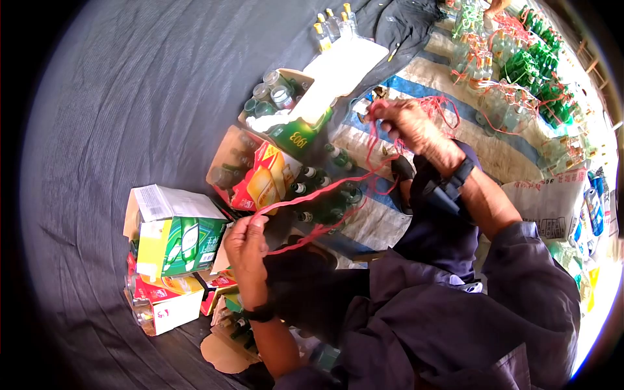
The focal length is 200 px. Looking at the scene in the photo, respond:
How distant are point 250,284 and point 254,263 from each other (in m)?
0.036

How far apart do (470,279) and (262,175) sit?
75.2 cm

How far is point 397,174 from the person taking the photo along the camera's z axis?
74.9 cm

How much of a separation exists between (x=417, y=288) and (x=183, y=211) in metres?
0.694

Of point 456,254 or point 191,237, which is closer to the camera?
point 456,254

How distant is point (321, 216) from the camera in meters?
0.716

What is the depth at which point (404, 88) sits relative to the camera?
0.857 meters

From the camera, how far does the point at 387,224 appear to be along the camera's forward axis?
0.801 meters

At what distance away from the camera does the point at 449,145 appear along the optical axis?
0.269m

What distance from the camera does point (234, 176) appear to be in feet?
2.555

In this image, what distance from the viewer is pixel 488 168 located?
696 millimetres

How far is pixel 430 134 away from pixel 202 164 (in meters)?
0.861

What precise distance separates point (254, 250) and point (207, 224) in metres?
0.472

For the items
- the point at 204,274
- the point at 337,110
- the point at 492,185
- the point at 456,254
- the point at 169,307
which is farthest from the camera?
the point at 337,110

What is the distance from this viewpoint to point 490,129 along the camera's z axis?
27.07 inches

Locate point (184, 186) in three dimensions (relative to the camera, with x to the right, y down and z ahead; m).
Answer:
(-0.609, -0.039, 0.711)

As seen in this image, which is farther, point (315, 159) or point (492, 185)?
point (315, 159)

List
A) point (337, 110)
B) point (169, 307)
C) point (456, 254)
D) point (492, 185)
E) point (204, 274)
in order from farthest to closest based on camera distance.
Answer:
point (337, 110)
point (204, 274)
point (169, 307)
point (456, 254)
point (492, 185)

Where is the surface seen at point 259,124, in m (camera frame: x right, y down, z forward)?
(-0.246, -0.261, 0.682)

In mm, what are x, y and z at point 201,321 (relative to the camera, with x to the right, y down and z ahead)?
(-574, 584, 654)

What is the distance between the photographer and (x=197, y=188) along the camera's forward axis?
2.610 ft

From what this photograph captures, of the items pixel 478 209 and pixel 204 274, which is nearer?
pixel 478 209

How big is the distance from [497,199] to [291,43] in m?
1.065
